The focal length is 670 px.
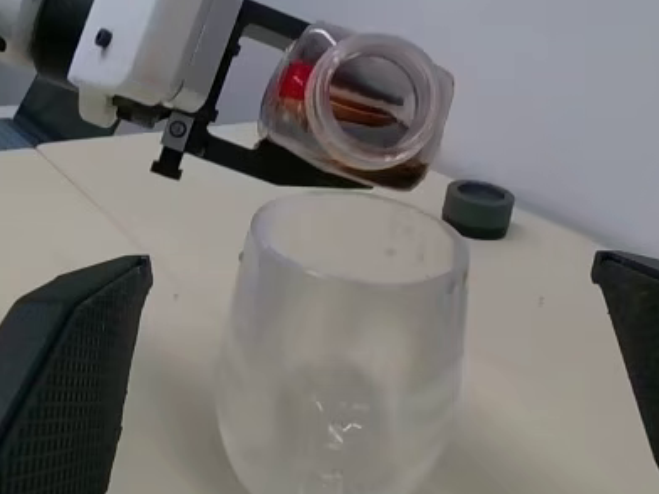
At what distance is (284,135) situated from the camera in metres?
0.218

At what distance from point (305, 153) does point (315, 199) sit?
2.6 centimetres

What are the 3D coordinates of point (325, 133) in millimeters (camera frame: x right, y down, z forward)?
(-2, -36, 206)

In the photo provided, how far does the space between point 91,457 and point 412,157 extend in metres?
0.157

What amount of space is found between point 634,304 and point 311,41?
0.147 m

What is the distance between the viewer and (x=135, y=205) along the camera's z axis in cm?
59.4

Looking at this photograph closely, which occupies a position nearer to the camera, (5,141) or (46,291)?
(46,291)

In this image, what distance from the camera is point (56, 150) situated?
0.724 meters

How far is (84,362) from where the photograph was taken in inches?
2.95

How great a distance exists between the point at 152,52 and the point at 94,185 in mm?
470

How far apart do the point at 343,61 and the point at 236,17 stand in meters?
0.045

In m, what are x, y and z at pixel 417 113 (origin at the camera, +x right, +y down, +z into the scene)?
(0.028, -0.042, 0.207)

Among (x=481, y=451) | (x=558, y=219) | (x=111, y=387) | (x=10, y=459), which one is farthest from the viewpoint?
(x=558, y=219)

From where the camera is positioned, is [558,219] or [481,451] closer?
[481,451]

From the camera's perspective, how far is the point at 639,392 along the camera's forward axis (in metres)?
0.094

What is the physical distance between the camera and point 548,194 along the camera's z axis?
2.281 feet

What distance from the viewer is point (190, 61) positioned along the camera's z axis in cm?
20.5

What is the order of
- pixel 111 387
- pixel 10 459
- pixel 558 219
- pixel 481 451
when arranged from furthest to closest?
pixel 558 219, pixel 481 451, pixel 111 387, pixel 10 459

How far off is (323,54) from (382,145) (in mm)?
34

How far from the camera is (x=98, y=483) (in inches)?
3.10

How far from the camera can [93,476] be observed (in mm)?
77

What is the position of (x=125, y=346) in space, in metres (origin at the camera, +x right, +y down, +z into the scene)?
(-0.028, 0.014, 0.090)

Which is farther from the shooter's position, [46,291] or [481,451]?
[481,451]
